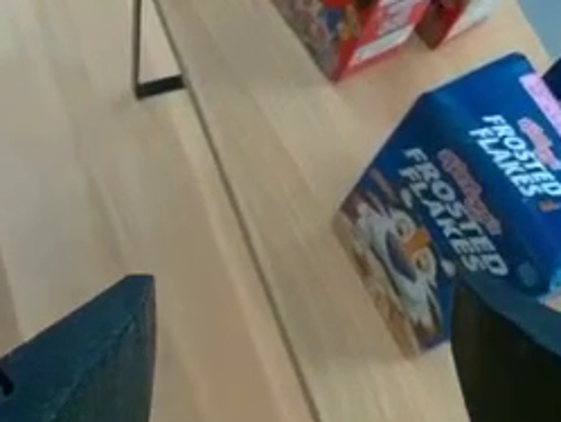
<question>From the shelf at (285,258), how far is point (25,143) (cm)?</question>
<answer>24.1</answer>
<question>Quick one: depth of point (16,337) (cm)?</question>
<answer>44.0</answer>
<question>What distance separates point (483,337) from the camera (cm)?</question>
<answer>9.5</answer>
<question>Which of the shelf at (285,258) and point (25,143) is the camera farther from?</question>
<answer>point (25,143)</answer>
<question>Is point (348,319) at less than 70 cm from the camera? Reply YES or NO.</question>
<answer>YES.</answer>
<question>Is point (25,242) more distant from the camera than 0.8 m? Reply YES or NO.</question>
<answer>NO.</answer>
